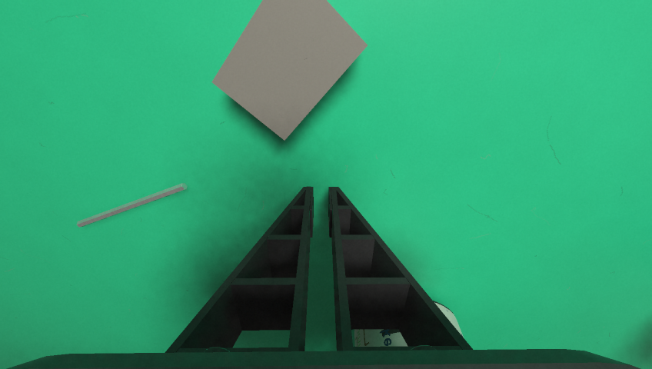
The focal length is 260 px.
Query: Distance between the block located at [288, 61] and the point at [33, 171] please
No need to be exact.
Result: ~5 inches
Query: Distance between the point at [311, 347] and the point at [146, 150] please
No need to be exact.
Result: ~7 inches
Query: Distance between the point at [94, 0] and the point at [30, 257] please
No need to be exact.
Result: ~6 inches
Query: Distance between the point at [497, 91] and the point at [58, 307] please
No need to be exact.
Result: ~12 inches
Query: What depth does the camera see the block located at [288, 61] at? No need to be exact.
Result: ~3 inches
